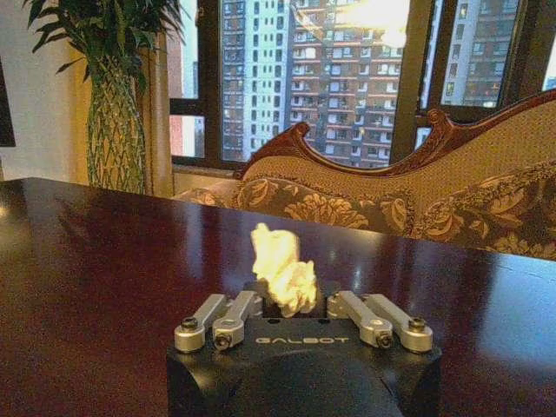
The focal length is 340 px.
what depth is the spot at (298, 195) at
Give it in m. No need to be exact. Use a full sentence.
Seen from the camera, the spot at (298, 195) lies at a depth of 1.2 meters.
I'm trying to tell which is farther from the camera, the spot at (413, 90) or the spot at (118, 55). Use a full sentence.
Measured from the camera, the farther of the spot at (413, 90) and the spot at (118, 55) is the spot at (413, 90).
Along the viewing direction, how far away is the spot at (282, 138) (m)? No need to be exact. Use a full sentence.
Relative to the camera, the spot at (282, 138) sits at a depth of 1.5 meters.
Please tell me the depth of the spot at (459, 141) as seen from the camera. Give it in m. No need to be exact. Use a full sentence.
Looking through the camera, the spot at (459, 141) is about 1.2 meters away.
